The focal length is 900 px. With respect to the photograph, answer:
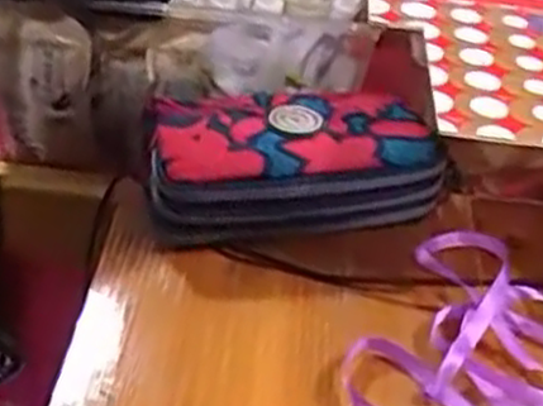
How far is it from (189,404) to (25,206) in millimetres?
260

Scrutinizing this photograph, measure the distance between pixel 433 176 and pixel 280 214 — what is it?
0.097m

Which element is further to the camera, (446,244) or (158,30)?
(158,30)

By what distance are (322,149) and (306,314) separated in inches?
4.07

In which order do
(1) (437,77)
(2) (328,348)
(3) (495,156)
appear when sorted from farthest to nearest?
(3) (495,156)
(1) (437,77)
(2) (328,348)

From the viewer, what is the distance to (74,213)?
2.097 feet

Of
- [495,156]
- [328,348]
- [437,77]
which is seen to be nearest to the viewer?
[328,348]

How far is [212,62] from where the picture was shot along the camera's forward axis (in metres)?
0.610

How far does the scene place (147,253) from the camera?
53.2 centimetres

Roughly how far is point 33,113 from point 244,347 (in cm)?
27.1

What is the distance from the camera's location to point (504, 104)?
48.9 centimetres

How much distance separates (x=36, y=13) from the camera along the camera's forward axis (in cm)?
59.9

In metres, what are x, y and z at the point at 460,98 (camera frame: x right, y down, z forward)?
(0.104, -0.058, 0.490)

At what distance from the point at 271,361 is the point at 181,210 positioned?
108 mm

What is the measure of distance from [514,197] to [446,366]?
7.21 inches

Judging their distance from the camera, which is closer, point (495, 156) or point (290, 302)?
point (290, 302)

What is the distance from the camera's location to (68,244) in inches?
25.49

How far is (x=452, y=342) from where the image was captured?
18.26 inches

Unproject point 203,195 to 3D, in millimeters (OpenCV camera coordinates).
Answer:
(-39, -4, 515)

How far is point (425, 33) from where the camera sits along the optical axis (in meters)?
0.568

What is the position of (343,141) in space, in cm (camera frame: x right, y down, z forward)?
(4.4, -3.8, 54.3)

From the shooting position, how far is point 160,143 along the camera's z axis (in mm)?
526

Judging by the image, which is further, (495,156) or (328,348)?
(495,156)
